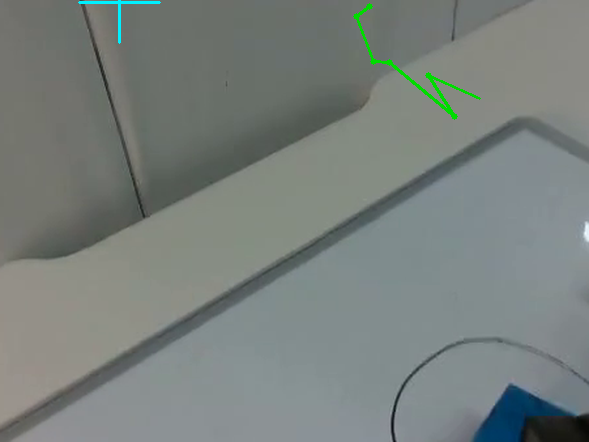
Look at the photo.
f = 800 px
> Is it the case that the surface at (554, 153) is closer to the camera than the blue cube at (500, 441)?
no
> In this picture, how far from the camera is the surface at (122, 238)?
694 mm
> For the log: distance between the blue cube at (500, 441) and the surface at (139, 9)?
408 mm
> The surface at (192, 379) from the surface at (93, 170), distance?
220 mm
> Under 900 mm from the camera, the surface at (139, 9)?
yes
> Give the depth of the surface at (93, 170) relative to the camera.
690 mm
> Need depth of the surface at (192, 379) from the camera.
577 mm
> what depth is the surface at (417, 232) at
674 mm
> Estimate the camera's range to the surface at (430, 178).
723 mm
